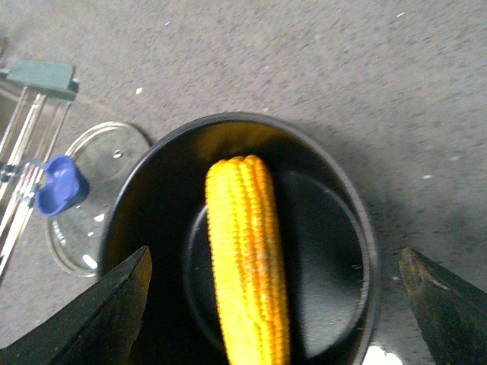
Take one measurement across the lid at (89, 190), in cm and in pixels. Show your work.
Actual size ≈ 17.0 cm
Edges: (59, 263), (119, 122)
Apparent size = sqrt((119 - 59)^2 + (263 - 122)^2) = 153 px
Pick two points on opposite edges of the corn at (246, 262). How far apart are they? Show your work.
Actual size ≈ 4.7 cm
Edges: (212, 266), (282, 258)
Apparent size = sqrt((282 - 212)^2 + (266 - 258)^2) = 70 px
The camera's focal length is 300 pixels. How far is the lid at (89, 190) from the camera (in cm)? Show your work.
Depth = focal length * actual size / apparent size = 300 * 17.0 / 153 = 33.3 cm
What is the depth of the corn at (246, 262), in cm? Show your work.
Depth = focal length * actual size / apparent size = 300 * 4.7 / 70 = 20.1 cm
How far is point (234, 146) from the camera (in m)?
0.201
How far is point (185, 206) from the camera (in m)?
0.248
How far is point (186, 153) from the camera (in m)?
0.205
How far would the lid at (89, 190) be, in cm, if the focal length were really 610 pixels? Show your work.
Depth = focal length * actual size / apparent size = 610 * 17.0 / 153 = 67.8 cm
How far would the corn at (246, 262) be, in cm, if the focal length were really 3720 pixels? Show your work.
Depth = focal length * actual size / apparent size = 3720 * 4.7 / 70 = 249.8 cm
